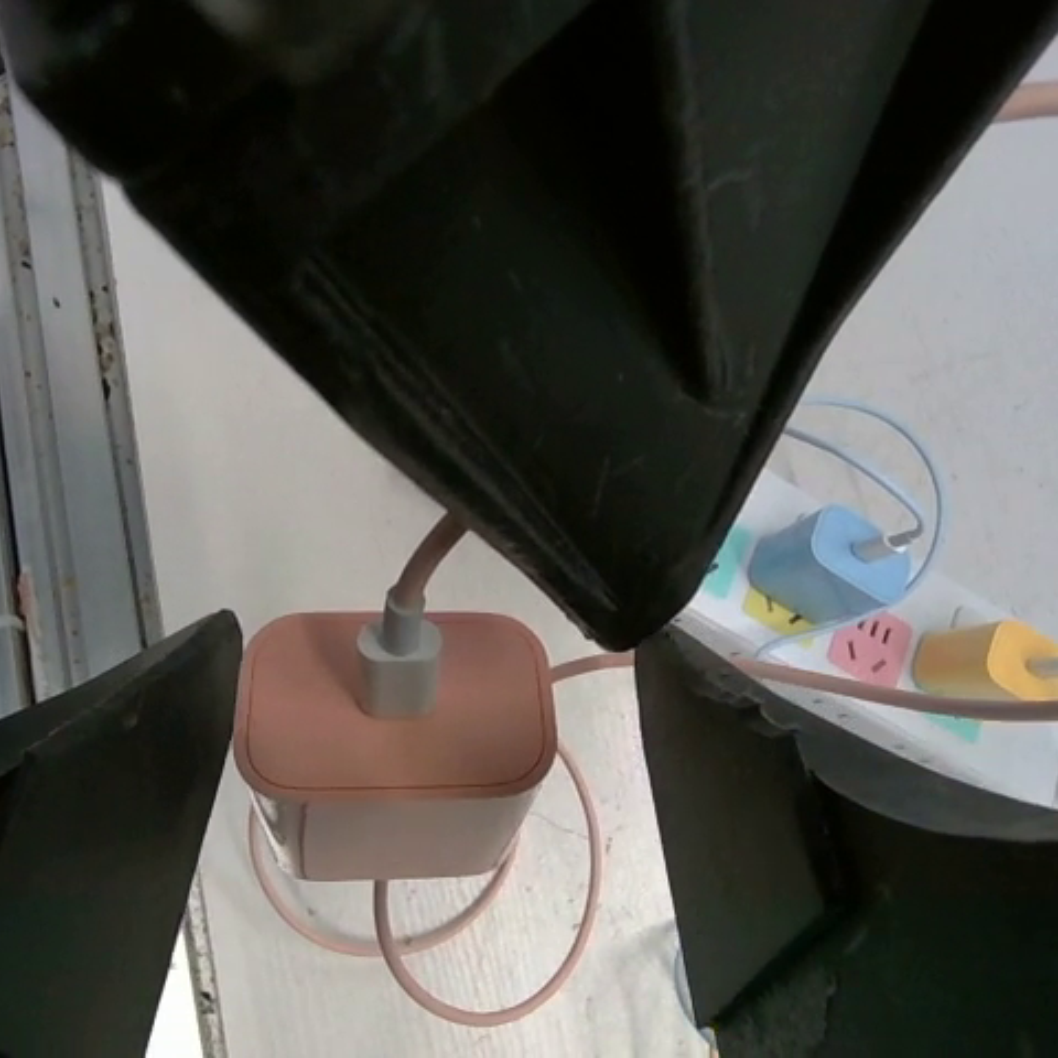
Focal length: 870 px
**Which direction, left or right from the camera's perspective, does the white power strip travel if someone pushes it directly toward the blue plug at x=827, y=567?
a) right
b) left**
b

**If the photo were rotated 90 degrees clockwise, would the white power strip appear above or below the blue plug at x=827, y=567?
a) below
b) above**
a

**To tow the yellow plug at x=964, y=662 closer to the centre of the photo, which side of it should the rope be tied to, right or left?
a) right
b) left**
b

